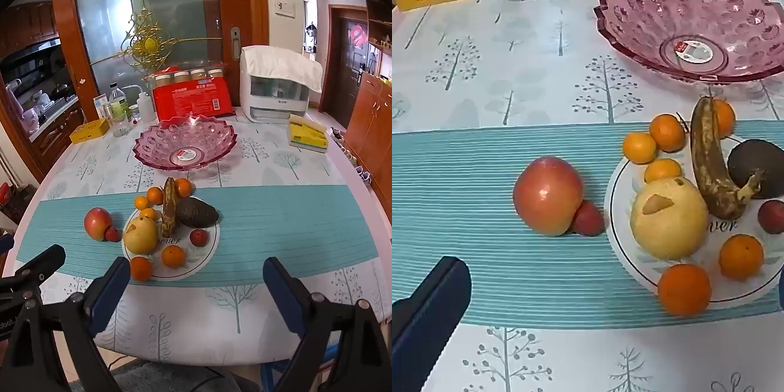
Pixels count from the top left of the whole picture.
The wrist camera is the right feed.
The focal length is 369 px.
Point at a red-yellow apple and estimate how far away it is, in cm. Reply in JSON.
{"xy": [548, 194], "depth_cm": 30.4}
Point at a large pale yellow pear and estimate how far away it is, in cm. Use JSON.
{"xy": [668, 218], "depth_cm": 29.3}
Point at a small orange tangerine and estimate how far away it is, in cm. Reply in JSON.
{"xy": [741, 257], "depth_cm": 29.4}
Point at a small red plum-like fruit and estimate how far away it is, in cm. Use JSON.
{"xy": [774, 216], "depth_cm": 32.5}
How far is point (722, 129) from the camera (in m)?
0.392
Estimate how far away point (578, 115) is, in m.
0.434
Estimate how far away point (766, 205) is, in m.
0.334
